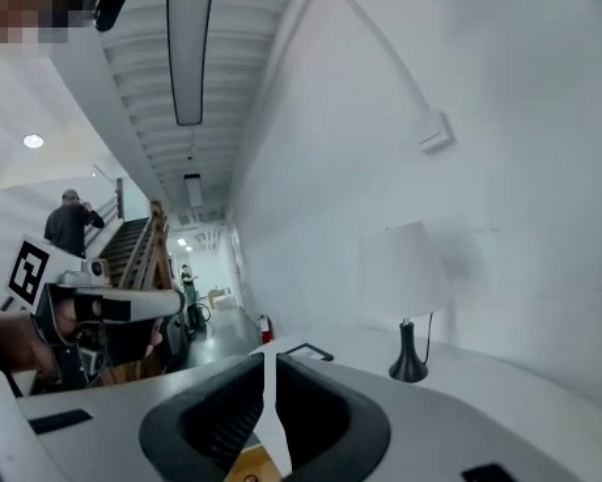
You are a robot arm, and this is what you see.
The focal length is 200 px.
### Camera-wise, the thin slit at (270, 355) or the spot at (416, 108), which is closer?
The spot at (416, 108), by the look of it.

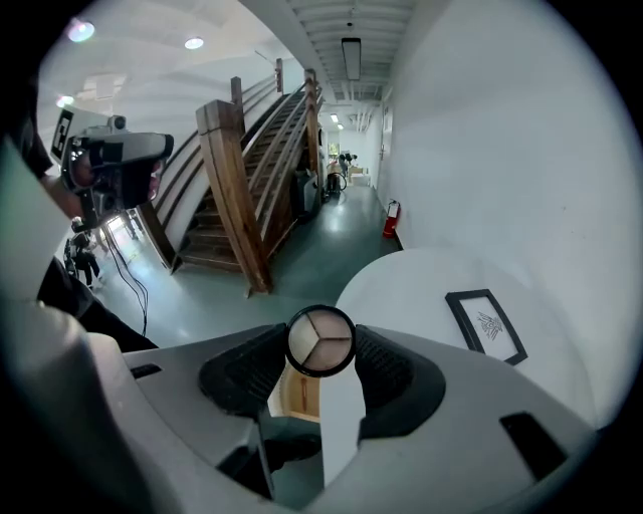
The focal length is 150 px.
### Camera-wise, the spot at (234, 189) or the spot at (429, 286), which is closer?
The spot at (429, 286), by the look of it.

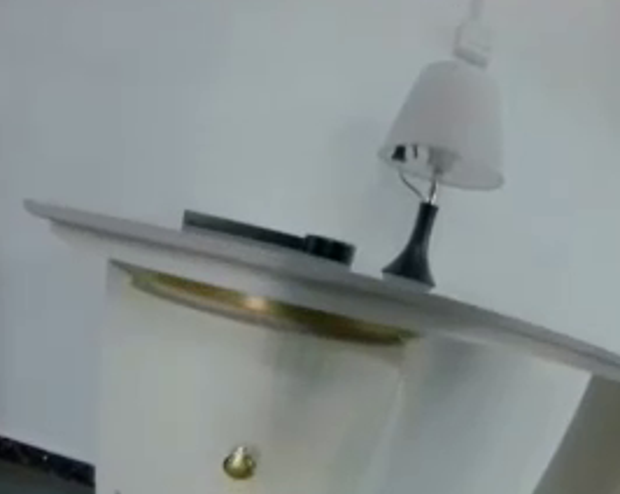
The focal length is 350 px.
### Camera-wise, the knob at (241, 460) or the lamp at (448, 133), which is closer?
The knob, by the look of it.

